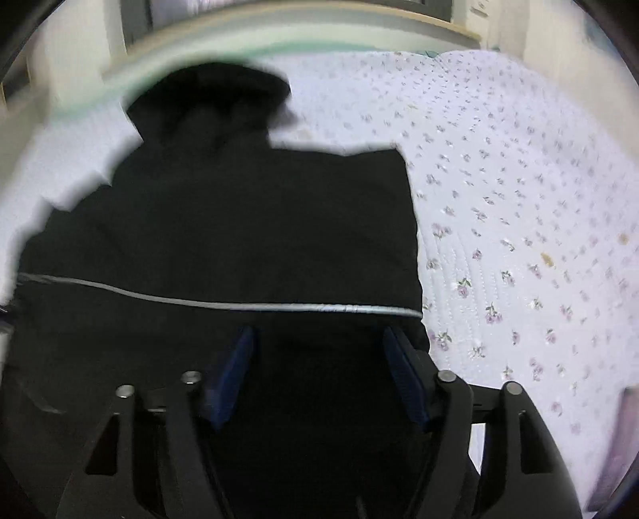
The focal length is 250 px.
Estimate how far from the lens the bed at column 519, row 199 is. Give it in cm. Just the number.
27.7

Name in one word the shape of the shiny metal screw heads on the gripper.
Round

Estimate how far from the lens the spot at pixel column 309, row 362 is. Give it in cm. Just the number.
13.0

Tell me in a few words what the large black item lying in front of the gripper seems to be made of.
Dark woven fabric

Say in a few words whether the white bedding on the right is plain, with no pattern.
No, it has small flowers

